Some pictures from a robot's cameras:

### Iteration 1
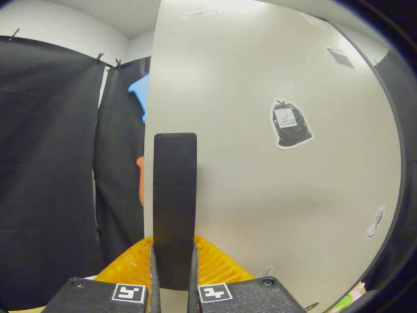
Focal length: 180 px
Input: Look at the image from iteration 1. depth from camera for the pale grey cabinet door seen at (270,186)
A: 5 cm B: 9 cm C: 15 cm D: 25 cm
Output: C

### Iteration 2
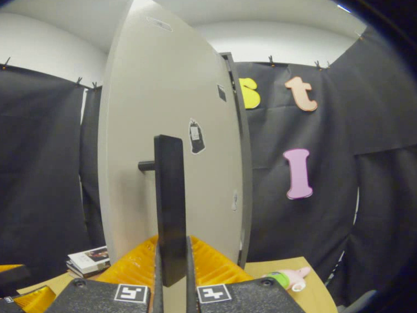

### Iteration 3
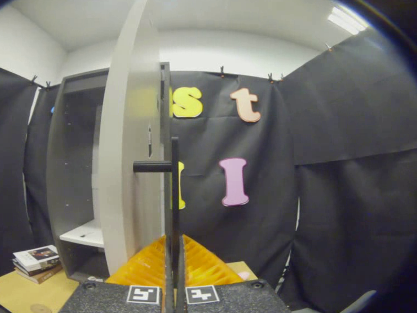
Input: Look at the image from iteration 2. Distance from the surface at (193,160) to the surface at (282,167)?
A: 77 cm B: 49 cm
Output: A

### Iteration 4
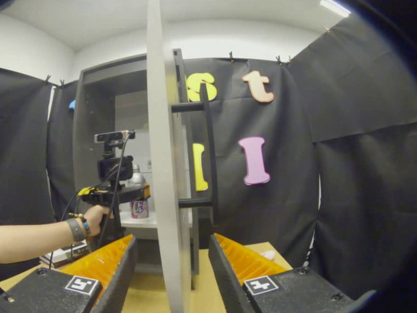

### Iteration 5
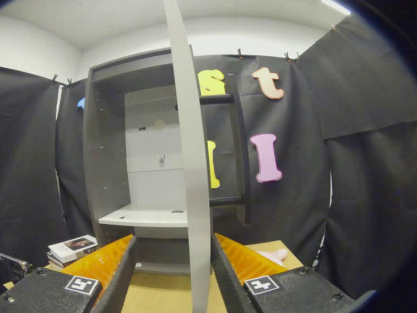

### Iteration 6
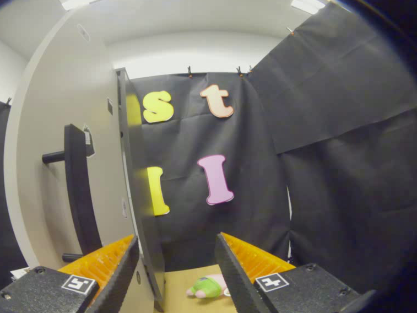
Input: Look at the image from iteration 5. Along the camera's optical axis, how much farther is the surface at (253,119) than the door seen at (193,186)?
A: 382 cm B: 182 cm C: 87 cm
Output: C
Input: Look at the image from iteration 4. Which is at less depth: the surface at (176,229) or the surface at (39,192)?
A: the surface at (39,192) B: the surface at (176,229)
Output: B
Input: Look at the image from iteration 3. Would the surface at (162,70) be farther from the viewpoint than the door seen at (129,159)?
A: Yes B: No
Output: A
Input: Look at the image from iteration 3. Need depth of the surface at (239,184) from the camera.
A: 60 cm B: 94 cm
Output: B
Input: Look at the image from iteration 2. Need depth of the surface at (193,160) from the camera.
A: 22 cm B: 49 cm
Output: A
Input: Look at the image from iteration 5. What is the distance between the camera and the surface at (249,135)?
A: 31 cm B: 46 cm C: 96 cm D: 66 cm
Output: C
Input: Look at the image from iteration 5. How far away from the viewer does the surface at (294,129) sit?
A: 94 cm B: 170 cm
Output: A
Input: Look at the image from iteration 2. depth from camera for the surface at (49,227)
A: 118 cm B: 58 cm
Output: B
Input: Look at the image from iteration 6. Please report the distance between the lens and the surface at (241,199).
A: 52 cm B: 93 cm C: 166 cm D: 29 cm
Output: B
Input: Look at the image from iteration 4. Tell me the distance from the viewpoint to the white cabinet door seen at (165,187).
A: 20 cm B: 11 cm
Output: B
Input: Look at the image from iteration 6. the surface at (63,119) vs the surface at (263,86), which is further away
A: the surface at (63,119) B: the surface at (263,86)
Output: B
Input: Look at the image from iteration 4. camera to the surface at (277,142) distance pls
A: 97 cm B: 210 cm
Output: A
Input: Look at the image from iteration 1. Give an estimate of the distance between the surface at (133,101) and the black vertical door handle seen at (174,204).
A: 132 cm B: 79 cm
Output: B
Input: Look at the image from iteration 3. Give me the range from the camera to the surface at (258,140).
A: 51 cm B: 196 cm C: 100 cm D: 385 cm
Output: C
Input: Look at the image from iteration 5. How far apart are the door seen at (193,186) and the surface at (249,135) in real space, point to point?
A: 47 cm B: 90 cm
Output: B
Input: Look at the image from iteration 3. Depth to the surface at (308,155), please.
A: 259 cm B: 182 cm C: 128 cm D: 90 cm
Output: D
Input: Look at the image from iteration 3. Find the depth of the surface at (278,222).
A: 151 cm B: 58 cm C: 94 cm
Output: C
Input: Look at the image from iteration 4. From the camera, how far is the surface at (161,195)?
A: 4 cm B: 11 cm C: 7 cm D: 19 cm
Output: B
